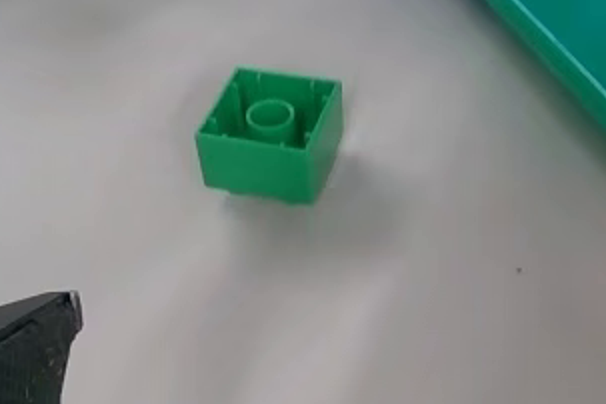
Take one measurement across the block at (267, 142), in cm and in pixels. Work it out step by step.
Actual size: about 3.5 cm
Edges: (259, 195), (279, 75)
Apparent size = sqrt((279 - 259)^2 + (195 - 75)^2) = 122 px
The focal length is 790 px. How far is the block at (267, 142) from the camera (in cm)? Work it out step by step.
Distance from the camera = focal length * actual size / apparent size = 790 * 3.5 / 122 = 22.7 cm
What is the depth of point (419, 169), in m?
0.236
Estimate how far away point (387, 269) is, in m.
0.212
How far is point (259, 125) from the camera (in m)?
0.221
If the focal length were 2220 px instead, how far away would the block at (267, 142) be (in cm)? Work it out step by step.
Distance from the camera = focal length * actual size / apparent size = 2220 * 3.5 / 122 = 63.7 cm
